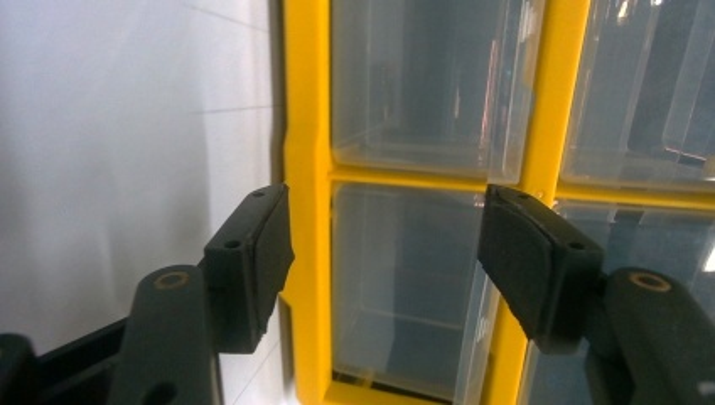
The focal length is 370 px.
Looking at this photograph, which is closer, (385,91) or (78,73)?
(78,73)

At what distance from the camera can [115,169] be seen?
3.59 inches

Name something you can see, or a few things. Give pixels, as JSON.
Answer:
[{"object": "clear drawer", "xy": [405, 279]}]

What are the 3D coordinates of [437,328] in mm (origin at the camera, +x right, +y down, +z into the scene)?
(39, 60, 176)

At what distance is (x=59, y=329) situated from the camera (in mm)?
82

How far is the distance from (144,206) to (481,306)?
13.2 centimetres

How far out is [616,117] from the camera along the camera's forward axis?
14.1 centimetres

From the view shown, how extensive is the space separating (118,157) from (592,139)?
0.163m

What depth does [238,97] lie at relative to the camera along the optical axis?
13.8cm

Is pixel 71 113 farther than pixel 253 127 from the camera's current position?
No

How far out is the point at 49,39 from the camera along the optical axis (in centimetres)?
7.4

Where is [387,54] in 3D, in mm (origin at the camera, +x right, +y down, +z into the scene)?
(12, -60, 149)

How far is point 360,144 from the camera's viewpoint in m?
0.162

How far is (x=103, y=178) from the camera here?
0.088 m

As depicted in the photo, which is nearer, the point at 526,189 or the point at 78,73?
the point at 78,73

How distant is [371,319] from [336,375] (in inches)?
1.70

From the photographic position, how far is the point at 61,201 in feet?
0.260

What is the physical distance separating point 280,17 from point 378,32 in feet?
0.148
